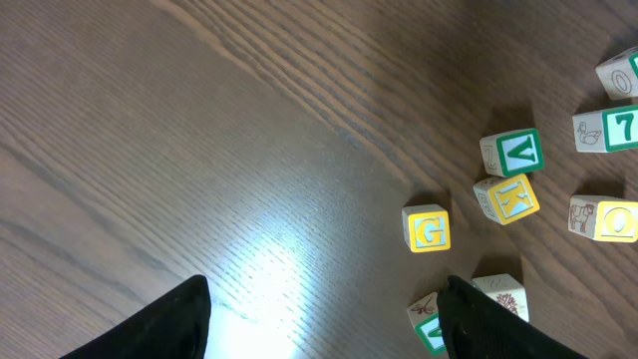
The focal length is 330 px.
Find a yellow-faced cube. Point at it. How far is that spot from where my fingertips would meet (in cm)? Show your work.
Where the fingertips would meet: at (318, 295), depth ≈ 9.5 cm
Yellow-faced cube: at (426, 219), depth ≈ 24.5 cm
Ahead = object depth - fingertip depth = 24.5 - 9.5 = 15.0 cm
Right of the fingertips ≈ 8.0 cm
Down from the fingertips ≈ -0.4 cm
Straight-line distance = sqrt(ahead^2 + right^2 + down^2) = sqrt(15.0^2 + 8.0^2 + (-0.4)^2) = 17.0 cm
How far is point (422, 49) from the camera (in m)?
0.26
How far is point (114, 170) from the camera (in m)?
0.29
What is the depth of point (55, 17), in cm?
28.4
